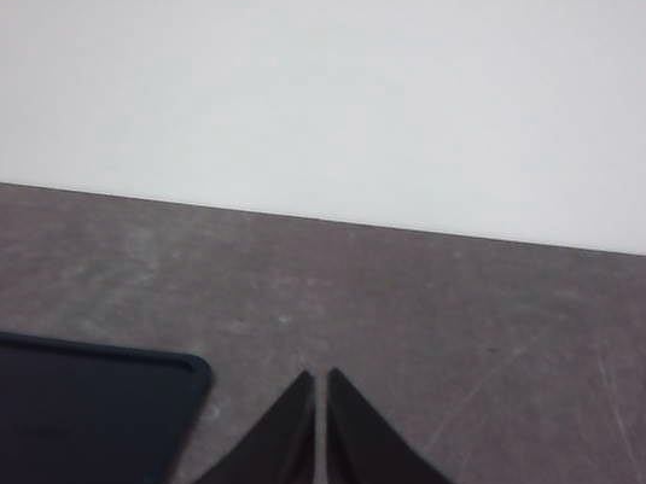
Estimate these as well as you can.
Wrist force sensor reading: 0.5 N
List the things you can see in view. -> Gripper fingers, dark rimmed object, brownish-grey surface, white wall or backdrop
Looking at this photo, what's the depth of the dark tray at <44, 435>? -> 0.332 m
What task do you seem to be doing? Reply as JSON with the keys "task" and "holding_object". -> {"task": "unclear", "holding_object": false}
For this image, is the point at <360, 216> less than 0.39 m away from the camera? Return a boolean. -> false
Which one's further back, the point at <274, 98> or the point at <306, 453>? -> the point at <274, 98>
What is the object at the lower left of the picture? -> A dark, tray-like object with a raised rim
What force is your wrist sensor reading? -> My wrist force sensor reads 0.5 N.
